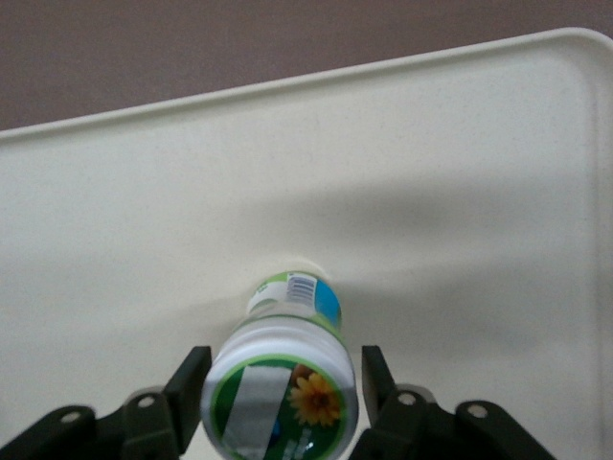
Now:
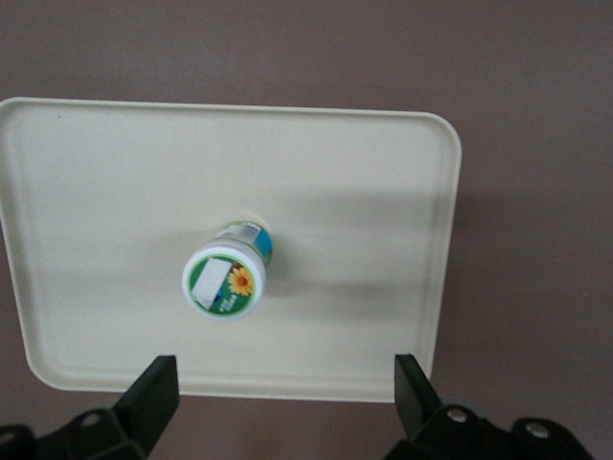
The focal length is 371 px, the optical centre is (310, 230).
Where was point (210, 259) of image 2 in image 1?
[247, 368]
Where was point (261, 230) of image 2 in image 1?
[318, 281]
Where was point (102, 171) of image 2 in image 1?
[57, 236]
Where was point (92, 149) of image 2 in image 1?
[36, 207]
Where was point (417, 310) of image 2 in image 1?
[589, 361]
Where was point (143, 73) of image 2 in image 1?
[89, 72]
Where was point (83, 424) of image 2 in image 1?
on the gripper
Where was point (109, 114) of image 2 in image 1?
[50, 147]
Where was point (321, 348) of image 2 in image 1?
hidden
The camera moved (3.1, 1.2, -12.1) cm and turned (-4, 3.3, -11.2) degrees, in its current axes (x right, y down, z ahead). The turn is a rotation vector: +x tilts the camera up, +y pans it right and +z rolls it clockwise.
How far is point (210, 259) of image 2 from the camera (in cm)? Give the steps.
Same point in image 1: (247, 368)
Lens distortion: small
Corrected for the turn = (247, 368) rotated by (4, -3.3, 11.2) degrees = (204, 324)
Disparity in y = 324 - 259 = 65 px
Pixels from centre = 324 - 230 = 94 px
Depth = (focal length × move down - pixels from centre × move ahead) / disparity = (371 × 1.2 - 94 × (-12.1)) / 65 = (445.2 - (-1137.4)) / 65 = 1582.6 / 65 = 24.3 cm
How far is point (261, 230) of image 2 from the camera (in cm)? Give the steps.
Same point in image 1: (318, 281)
Lens distortion: small
Corrected for the turn = (318, 281) rotated by (4, -3.3, 11.2) degrees = (289, 254)
Disparity in x = 289 - 261 = 28 px
Pixels from centre = 289 - 310 = -21 px
Depth = (focal length × move right - pixels from centre × move ahead) / disparity = (371 × 3.1 - (-21) × (-12.1)) / 28 = (1150.1 - 254.1) / 28 = 896 / 28 = 32.0 cm
